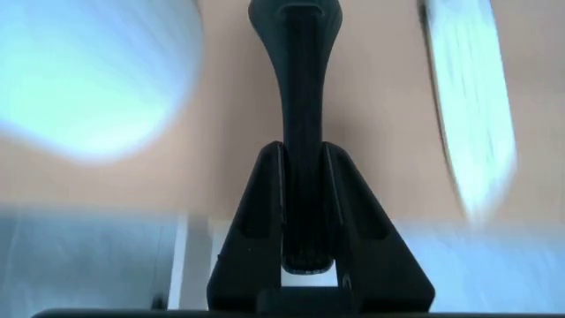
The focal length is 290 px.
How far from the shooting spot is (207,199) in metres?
0.194

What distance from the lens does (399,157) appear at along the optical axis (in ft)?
0.609

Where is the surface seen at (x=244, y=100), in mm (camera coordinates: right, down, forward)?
(-27, -43, 211)

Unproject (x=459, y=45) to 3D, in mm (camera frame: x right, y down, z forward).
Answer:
(125, -80, 200)

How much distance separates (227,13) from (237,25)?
0.016 meters

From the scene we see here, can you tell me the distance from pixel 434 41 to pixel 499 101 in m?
0.059

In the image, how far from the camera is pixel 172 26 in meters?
0.216

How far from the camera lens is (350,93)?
202mm

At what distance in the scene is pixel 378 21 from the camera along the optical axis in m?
0.215

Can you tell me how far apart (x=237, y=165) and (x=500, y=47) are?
199 mm

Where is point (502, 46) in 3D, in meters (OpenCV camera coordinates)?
(0.153, -0.078, 0.197)

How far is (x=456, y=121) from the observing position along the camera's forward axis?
7.41 inches

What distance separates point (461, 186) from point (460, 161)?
0.017 metres

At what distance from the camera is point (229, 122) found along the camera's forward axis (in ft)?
0.682

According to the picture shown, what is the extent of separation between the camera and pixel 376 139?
19.1 cm

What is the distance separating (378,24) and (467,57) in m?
0.066

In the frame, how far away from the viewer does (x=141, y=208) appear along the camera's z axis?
0.197 m

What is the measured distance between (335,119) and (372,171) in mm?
43
